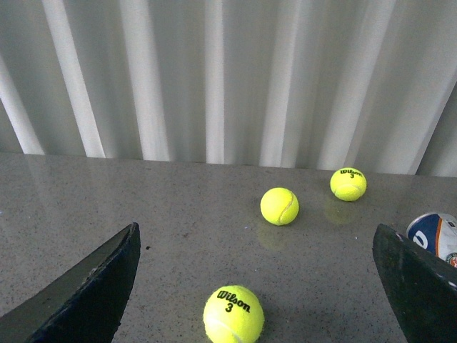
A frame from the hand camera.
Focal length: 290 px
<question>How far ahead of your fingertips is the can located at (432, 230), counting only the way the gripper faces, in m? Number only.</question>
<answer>0.211</answer>
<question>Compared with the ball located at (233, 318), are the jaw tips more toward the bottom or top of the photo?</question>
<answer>top</answer>
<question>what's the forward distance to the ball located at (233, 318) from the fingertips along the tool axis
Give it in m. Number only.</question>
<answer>0.105</answer>
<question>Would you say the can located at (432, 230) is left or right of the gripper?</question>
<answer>right</answer>
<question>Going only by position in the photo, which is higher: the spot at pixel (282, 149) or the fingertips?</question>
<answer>the spot at pixel (282, 149)</answer>
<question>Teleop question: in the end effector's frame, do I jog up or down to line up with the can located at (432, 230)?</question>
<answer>down</answer>
